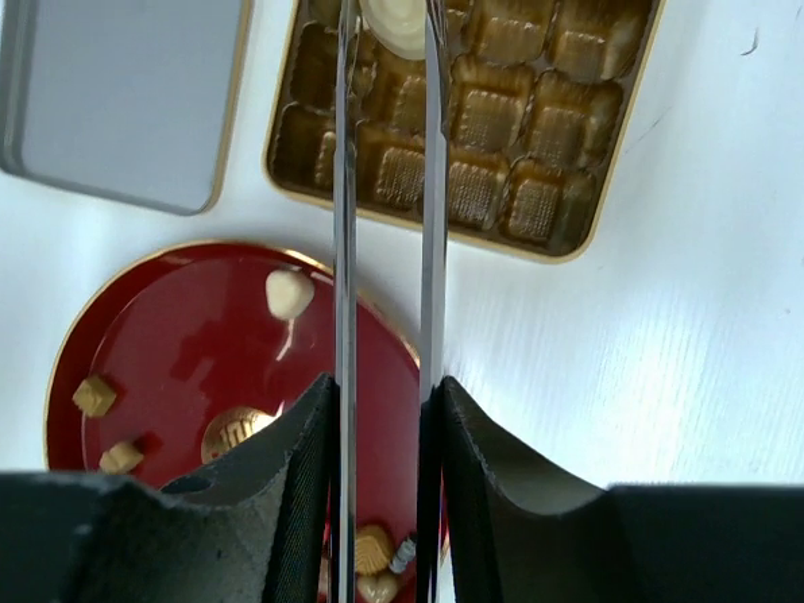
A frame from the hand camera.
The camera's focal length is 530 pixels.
**Question:** Find the left/right offset of the gold gridded tin at pixel (547,70) relative to the tips of the gripper.
Options: left 0.085 meters | right 0.085 meters
**Answer:** right 0.085 meters

**Question:** how far is the gold gridded tin at pixel (547,70) in front of gripper along the direction its pointing
Options: 0.431 meters | 1.745 meters | 0.867 meters | 0.214 meters
**Answer:** 0.214 meters

